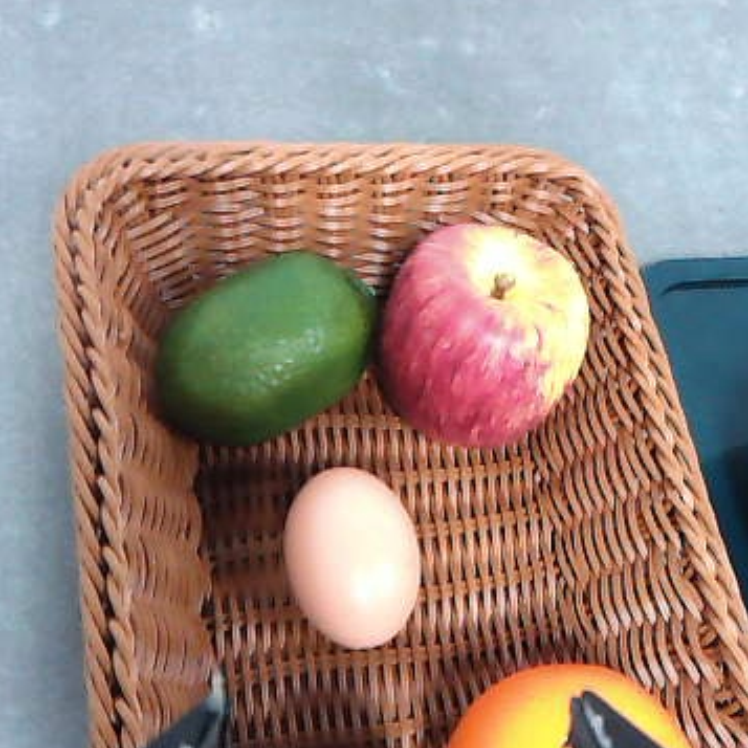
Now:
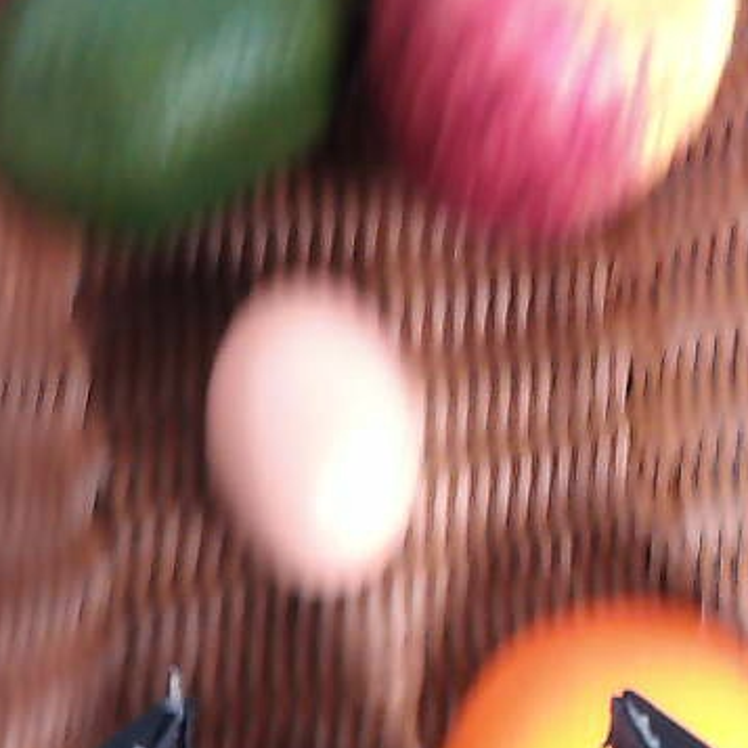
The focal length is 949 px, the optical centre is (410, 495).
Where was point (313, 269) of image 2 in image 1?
[344, 467]
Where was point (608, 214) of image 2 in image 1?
[529, 426]
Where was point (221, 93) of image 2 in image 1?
[305, 356]
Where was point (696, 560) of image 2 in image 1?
[605, 643]
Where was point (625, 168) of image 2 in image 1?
[535, 396]
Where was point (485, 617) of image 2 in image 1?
[464, 694]
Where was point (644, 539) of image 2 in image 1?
[570, 642]
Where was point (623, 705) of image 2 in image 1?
on the gripper
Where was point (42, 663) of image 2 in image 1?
[178, 698]
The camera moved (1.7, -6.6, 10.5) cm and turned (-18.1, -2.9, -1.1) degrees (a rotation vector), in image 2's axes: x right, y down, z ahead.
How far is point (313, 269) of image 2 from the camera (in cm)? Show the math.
In image 1: (344, 467)
Lens distortion: small
Corrected for the turn = (344, 467) rotated by (18.1, 2.9, 1.1) degrees = (394, 153)
Parallax in y = 153 - 269 = -116 px
Pixels from centre = 153 - 495 = -342 px
Depth = (focal length · move down - pixels from centre · move ahead) / parallax = (949 · (-6.6) - (-342) · 10.5) / (-116) = (-6263.4 - (-3591)) / (-116) = -2672.4 / (-116) = 23.0 cm
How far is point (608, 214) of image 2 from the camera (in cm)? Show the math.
In image 1: (529, 426)
Lens distortion: small
Corrected for the turn = (529, 426) rotated by (18.1, 2.9, 1.1) degrees = (594, 108)
Parallax in y = 108 - 214 = -106 px
Pixels from centre = 108 - 495 = -387 px
Depth = (focal length · move down - pixels from centre · move ahead) / parallax = (949 · (-6.6) - (-387) · 10.5) / (-106) = (-6263.4 - (-4063.5)) / (-106) = -2199.9 / (-106) = 20.8 cm
